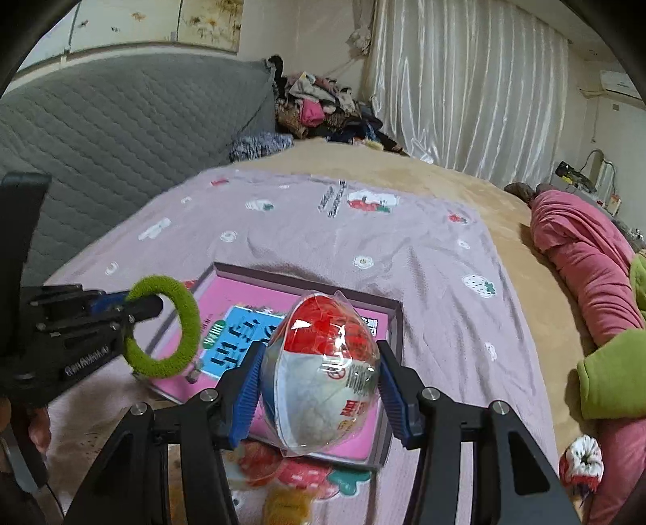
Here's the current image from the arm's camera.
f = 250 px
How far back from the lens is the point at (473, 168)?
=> about 1932 millimetres
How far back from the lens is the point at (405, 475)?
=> about 185 millimetres
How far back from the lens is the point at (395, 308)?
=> about 343 millimetres
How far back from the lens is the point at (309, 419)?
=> about 79 millimetres
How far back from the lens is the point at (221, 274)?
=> about 388 millimetres
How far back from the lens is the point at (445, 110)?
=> about 1640 millimetres
